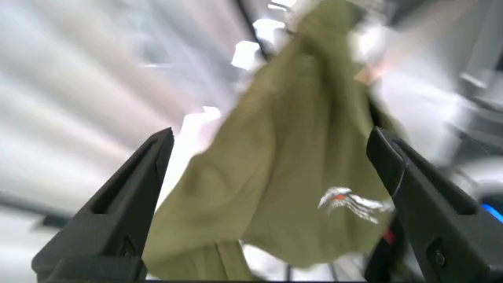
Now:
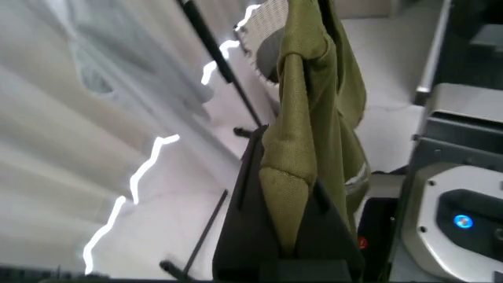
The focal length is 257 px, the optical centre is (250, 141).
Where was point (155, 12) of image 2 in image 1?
out of view
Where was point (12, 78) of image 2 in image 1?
[58, 49]
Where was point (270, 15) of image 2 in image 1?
out of view
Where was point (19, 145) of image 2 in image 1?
[64, 112]
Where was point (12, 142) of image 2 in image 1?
[58, 109]
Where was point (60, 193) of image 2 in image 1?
[98, 159]
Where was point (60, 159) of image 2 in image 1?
[98, 127]
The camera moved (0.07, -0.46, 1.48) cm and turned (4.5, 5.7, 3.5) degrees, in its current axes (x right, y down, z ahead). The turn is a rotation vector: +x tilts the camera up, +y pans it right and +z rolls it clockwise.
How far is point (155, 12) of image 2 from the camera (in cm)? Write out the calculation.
In image 1: out of view, so can't triangulate
Depth by eye ≈ 125.3 cm
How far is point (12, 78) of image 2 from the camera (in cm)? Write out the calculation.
In image 1: (58, 49)
Lens distortion: too large to triangulate
Depth by eye ≈ 86.2 cm
